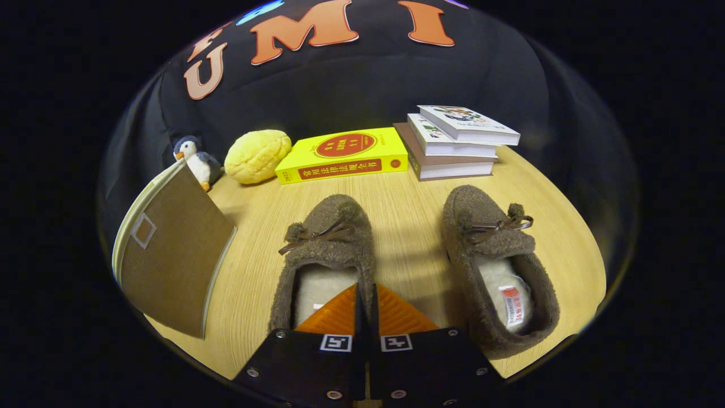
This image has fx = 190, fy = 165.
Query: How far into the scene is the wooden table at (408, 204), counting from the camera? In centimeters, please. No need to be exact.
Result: 28 cm
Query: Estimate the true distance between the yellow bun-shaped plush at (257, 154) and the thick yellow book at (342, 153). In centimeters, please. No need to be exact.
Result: 18 cm
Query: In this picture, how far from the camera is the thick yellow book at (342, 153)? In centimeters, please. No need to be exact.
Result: 35 cm
